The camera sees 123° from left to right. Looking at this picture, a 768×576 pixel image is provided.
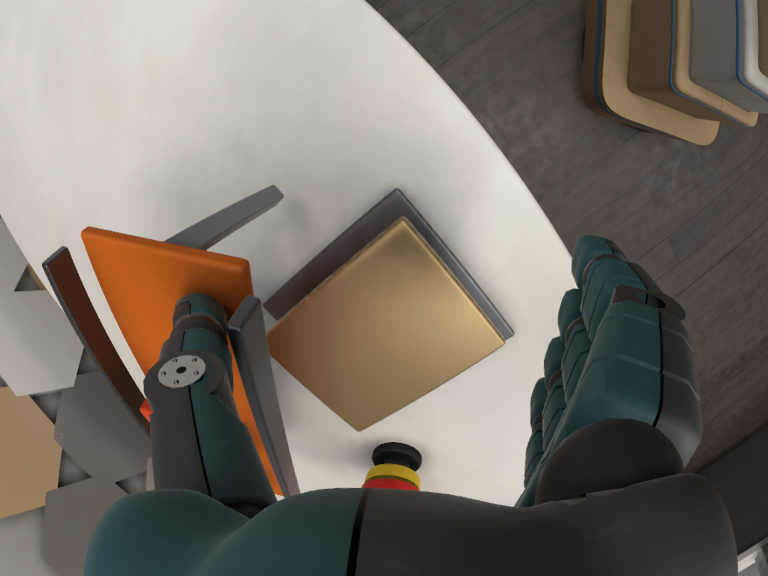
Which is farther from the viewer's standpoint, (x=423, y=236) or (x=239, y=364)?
(x=423, y=236)

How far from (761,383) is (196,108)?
2998 millimetres

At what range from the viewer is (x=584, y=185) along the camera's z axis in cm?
112.2

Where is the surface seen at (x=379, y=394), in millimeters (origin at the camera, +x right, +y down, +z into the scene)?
(-5, 113, 365)

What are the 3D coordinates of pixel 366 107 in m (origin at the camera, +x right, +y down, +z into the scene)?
(-0.016, -0.161, 0.290)

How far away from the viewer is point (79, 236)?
411 millimetres

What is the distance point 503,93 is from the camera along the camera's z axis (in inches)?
40.67

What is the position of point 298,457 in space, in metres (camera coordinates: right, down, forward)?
(-0.144, 0.285, 0.541)

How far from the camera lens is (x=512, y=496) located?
1.699ft

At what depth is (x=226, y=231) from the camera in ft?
0.726

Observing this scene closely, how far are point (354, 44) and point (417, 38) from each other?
38.02 inches

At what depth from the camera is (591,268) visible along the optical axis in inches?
4.61

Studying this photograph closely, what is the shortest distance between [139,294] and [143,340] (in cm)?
5.3

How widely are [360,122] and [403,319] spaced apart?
18.5cm

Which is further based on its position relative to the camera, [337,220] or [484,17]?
[484,17]

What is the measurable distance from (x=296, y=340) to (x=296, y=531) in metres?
0.331

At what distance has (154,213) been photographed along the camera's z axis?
37.2 centimetres

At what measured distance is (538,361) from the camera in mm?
383

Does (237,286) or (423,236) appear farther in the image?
(423,236)

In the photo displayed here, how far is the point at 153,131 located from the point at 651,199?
1519 mm

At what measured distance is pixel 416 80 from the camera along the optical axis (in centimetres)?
27.3

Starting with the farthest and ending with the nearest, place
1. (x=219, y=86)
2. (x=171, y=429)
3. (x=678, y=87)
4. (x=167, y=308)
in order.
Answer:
(x=678, y=87), (x=219, y=86), (x=167, y=308), (x=171, y=429)

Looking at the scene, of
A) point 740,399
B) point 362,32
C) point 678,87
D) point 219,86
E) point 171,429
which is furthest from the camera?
point 740,399
